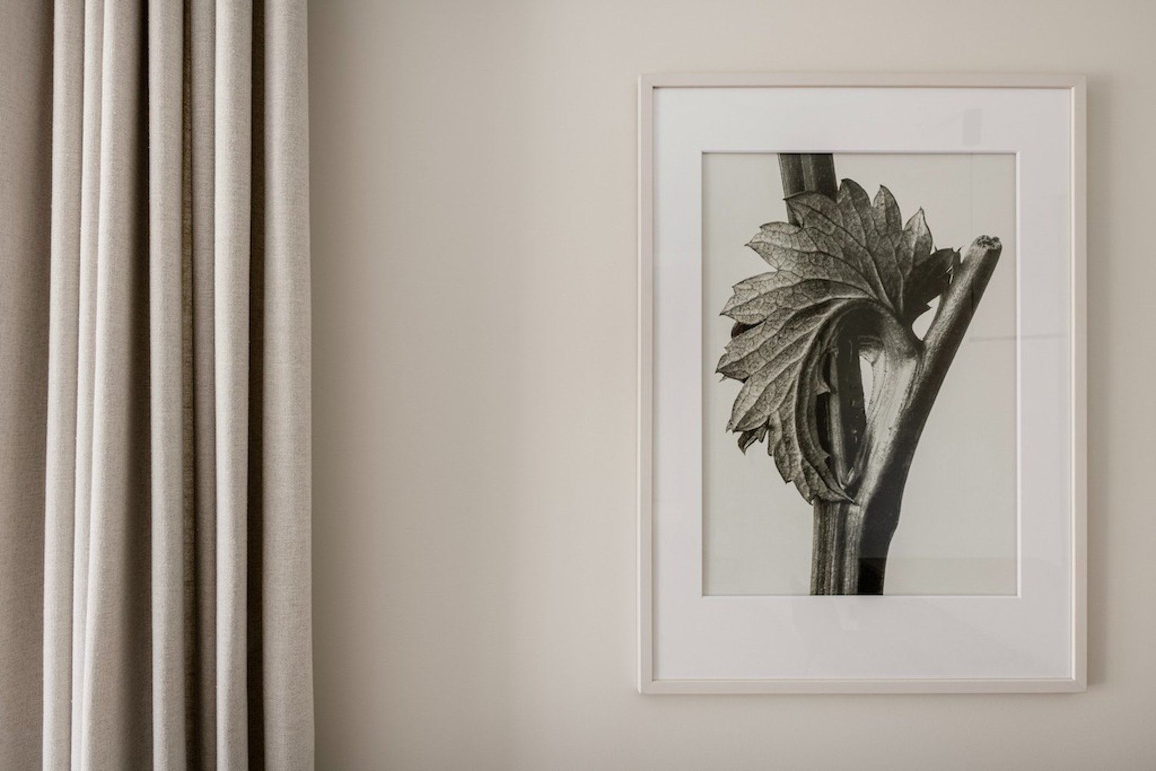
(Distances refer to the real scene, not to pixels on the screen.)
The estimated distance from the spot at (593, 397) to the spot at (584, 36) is forty-two centimetres.
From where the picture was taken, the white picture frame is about one hundred four centimetres away.
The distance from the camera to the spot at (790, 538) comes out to one hundred three centimetres.
